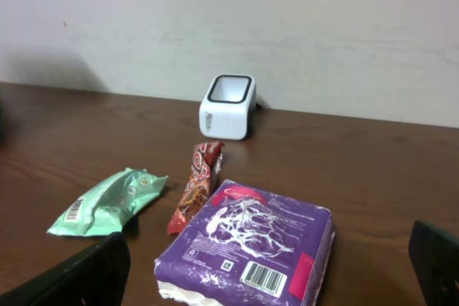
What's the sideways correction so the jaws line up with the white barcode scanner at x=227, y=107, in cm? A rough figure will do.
Left 6cm
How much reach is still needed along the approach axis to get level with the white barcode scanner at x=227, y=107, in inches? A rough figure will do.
About 15in
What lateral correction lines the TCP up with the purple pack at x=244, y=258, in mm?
Left 14mm
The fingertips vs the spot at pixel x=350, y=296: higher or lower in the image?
Higher
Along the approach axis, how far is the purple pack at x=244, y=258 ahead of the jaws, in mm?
About 92mm
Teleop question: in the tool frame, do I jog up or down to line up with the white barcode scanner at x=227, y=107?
Down
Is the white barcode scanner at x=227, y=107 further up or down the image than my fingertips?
Up
